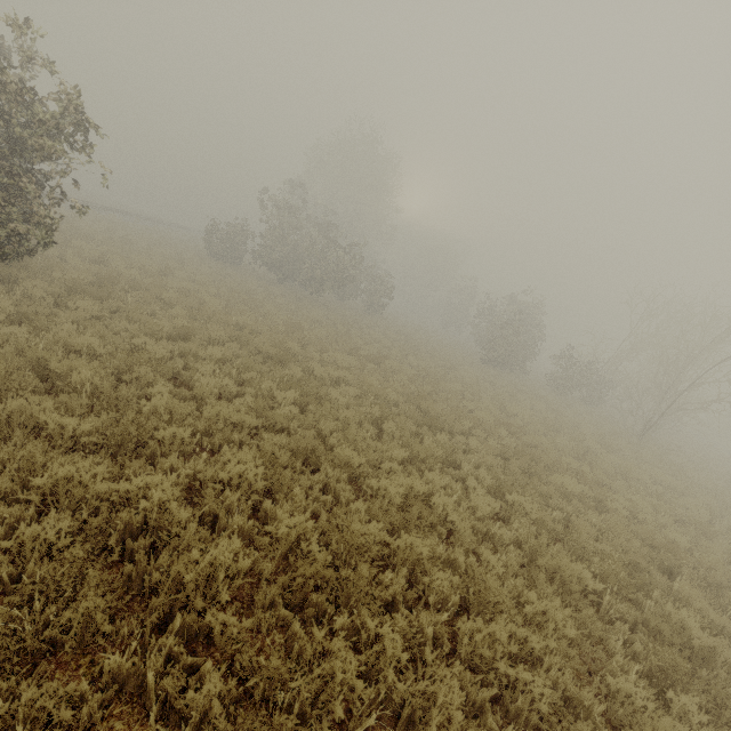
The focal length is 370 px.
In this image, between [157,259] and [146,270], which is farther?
[157,259]

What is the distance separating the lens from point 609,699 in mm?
4211

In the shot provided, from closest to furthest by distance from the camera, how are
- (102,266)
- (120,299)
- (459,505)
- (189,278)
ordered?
1. (459,505)
2. (120,299)
3. (102,266)
4. (189,278)

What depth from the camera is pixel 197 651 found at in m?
3.34

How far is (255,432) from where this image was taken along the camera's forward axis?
22.4 ft

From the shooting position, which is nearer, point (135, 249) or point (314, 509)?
point (314, 509)

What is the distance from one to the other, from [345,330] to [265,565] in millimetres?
15924

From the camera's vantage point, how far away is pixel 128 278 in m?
13.2

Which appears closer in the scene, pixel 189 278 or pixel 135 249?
pixel 189 278

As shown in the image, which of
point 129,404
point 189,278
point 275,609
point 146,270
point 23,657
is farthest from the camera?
point 189,278

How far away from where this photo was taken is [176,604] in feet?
11.3

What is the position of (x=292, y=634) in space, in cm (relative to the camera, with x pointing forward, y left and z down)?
(369, 73, 271)

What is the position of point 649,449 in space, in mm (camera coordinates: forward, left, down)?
(18750, -14561, 4307)

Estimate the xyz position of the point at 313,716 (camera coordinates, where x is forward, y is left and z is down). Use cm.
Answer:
(302, 43, 290)

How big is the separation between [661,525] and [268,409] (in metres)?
10.9

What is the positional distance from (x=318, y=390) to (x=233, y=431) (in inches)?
119

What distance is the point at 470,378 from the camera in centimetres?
1873

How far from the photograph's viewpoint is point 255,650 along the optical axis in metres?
3.38

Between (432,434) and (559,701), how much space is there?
20.2ft

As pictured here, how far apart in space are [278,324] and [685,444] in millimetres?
31151

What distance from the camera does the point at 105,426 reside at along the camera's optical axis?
5840 millimetres

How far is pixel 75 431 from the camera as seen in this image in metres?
4.86
